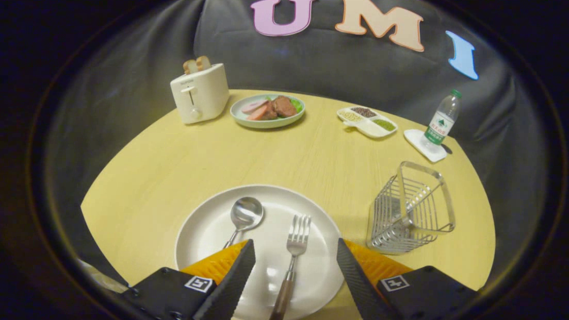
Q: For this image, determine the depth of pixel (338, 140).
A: 0.371 m
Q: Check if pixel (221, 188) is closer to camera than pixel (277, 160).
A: yes
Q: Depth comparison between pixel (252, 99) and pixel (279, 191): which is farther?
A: pixel (252, 99)
